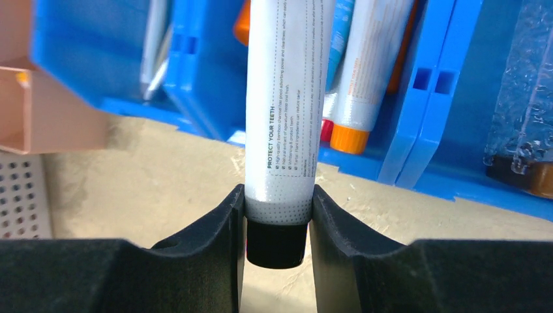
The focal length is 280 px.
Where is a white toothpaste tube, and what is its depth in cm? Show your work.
Location: (287, 98)
Edge pixels: (246, 131), (319, 135)
Span in the image = sqrt((319 - 246)^2 + (135 - 131)^2) = 73 px
Actual span ≈ 3.2 cm
Distance = focal length * actual span / span in the image = 280 * 3.2 / 73 = 12.3 cm
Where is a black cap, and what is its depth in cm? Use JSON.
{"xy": [275, 246], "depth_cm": 12.5}
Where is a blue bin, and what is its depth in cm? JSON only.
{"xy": [196, 72], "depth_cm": 18.8}
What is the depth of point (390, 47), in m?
0.20
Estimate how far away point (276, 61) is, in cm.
11.7
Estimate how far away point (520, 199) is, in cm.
18.3
